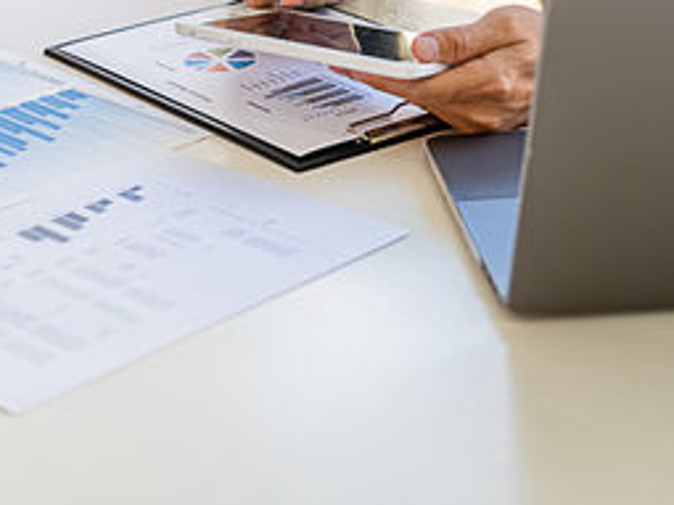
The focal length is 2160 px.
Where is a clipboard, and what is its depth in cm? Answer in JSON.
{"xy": [247, 91], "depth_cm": 157.9}
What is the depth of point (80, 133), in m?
1.52
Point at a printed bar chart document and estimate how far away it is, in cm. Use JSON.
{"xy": [122, 271], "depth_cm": 132.2}
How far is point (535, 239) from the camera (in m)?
1.23
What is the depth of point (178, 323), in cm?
127.0
